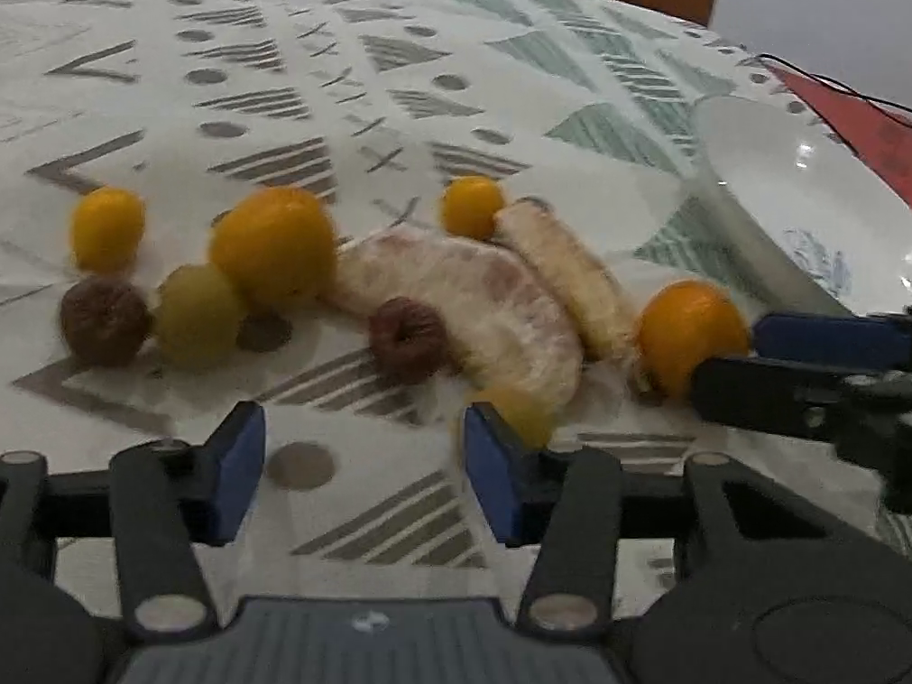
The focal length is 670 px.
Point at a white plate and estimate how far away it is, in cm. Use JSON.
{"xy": [818, 227], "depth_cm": 33.4}
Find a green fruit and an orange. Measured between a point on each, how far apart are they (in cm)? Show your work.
Green fruit: pixel (202, 309), depth ≈ 17.4 cm
Orange: pixel (272, 244), depth ≈ 18.6 cm
Offset across the image ≈ 2.5 cm
Depth offset = 18.6 - 17.4 = 1.2 cm
Straight-line distance = √(offset across the image² + depth offset²) = √(2.5² + 1.2²) = 2.8 cm
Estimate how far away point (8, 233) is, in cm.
19.4
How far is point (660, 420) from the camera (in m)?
0.206
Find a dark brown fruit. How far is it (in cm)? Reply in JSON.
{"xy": [102, 312], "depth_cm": 16.5}
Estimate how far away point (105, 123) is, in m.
0.244
